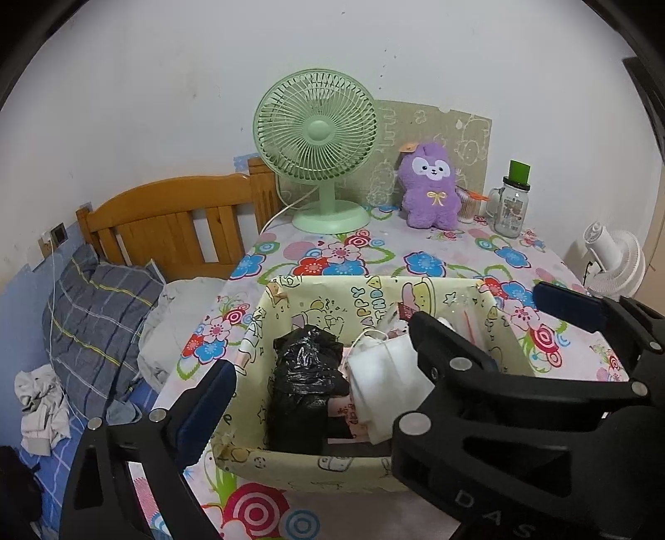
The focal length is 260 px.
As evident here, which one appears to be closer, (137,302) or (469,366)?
(469,366)

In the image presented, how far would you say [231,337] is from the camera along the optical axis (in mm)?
293

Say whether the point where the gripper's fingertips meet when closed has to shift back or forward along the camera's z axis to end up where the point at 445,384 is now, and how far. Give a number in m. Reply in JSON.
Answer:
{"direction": "back", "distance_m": 0.063}

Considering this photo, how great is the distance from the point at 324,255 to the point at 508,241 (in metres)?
0.44

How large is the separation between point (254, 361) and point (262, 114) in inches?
15.29

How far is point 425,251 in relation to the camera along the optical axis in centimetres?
44.9

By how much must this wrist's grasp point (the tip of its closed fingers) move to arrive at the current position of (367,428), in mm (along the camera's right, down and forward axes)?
(22, 59, 24)

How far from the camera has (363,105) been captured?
0.34 meters

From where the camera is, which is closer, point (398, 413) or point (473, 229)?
point (398, 413)

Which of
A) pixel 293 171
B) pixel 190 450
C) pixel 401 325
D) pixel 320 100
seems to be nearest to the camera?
pixel 190 450

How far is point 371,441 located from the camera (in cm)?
15.0

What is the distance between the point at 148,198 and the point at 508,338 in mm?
929

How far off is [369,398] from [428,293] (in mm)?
107

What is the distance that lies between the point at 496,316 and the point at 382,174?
1.750 feet

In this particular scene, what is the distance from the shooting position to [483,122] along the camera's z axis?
1.550 feet

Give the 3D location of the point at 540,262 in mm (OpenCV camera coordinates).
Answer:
(445, -61, 421)

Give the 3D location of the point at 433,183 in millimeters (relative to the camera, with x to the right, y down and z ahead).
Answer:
(214, -231, 491)

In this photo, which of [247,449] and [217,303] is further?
[217,303]

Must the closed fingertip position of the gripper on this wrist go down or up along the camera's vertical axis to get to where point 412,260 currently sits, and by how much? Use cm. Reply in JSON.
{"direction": "up", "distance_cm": 8.6}

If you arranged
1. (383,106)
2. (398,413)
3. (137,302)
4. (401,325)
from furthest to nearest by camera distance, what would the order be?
(137,302) → (383,106) → (401,325) → (398,413)

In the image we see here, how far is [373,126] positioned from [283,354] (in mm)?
396

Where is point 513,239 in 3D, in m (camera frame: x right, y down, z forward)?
(0.434, -0.124, 0.505)

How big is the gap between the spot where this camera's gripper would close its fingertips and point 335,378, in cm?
5.5

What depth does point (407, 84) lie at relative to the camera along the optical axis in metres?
0.45

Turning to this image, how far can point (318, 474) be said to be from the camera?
0.10m

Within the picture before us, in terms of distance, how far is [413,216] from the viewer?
0.52 metres

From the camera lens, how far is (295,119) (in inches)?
13.45
